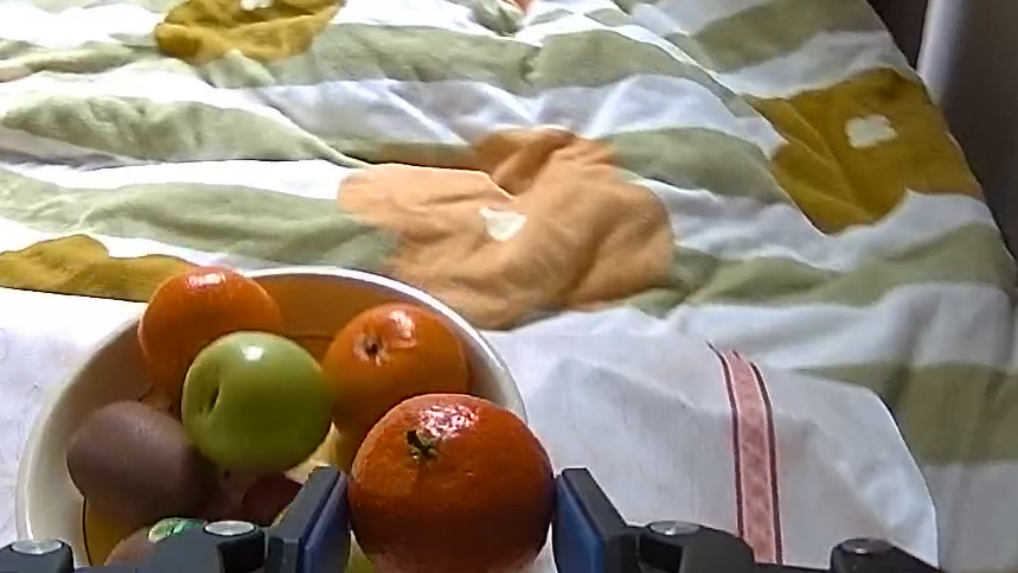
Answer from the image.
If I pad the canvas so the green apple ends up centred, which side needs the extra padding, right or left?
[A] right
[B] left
[B] left
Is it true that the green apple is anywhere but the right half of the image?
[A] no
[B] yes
[B] yes
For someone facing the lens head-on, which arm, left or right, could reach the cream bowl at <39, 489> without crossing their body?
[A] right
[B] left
[A] right
